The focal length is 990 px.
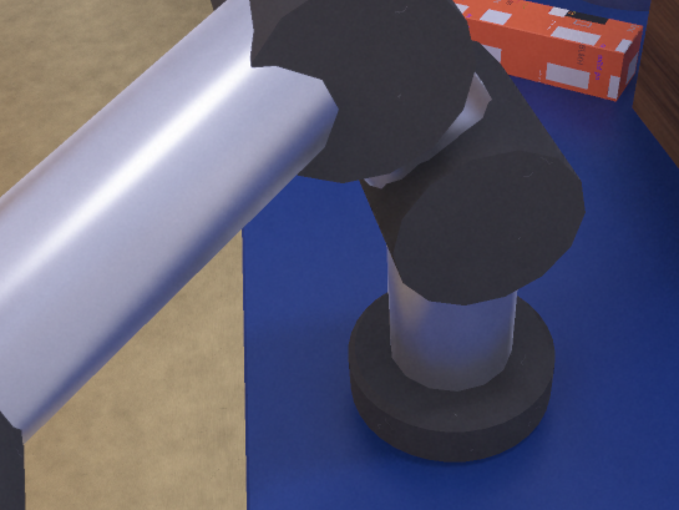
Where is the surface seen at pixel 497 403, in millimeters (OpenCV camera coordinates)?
(83, 78, 518)

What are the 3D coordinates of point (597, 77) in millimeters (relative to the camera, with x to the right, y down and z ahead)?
(193, -132, 754)

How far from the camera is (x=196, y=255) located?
1.119 feet

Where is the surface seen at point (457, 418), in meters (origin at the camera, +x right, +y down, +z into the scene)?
(0.061, 0.085, 0.512)

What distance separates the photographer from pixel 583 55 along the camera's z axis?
2.453 feet

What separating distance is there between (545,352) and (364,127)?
0.719 feet

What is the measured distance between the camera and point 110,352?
1.086 ft

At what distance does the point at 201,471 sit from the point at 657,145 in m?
1.059

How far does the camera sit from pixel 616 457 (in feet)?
1.742

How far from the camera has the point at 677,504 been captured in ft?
1.668

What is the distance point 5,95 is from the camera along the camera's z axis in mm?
2412

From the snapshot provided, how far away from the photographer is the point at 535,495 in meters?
0.517

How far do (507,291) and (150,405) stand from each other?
1.310 m

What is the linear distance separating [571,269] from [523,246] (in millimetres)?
204

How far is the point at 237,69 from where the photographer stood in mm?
345

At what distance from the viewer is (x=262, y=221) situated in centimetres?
68.7
